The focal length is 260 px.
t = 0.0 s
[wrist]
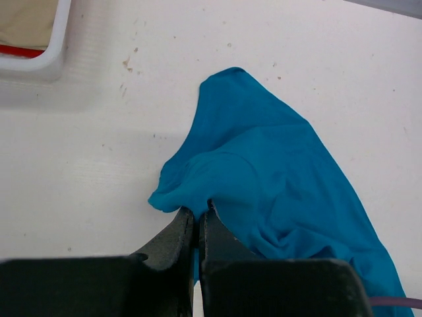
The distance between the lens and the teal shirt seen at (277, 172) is 0.39 m.
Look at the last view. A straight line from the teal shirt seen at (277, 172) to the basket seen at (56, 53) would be 0.33 m long.
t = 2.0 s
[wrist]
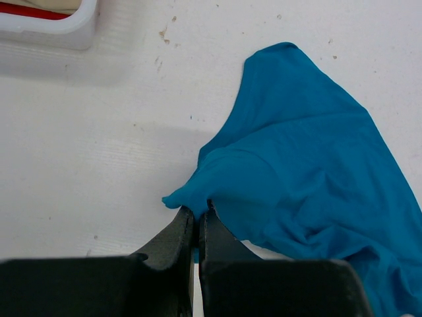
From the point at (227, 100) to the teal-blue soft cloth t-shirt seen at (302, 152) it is 0.13 m.
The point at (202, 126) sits 0.36 m from the camera.
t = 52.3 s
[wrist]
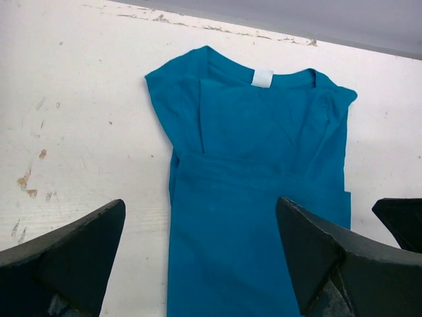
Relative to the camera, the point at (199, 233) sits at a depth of 0.26 m.
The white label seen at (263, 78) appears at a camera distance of 0.35 m.
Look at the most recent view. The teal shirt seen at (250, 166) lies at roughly 0.30 m from the camera.
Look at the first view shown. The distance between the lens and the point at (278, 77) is 0.47 m.
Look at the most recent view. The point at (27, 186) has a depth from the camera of 0.24 m.
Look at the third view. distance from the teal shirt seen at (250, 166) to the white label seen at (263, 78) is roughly 0.13 m
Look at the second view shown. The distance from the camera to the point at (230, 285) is 0.03 m.
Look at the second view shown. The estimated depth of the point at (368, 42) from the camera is 0.41 m.
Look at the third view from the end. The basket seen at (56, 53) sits 0.31 m from the camera.
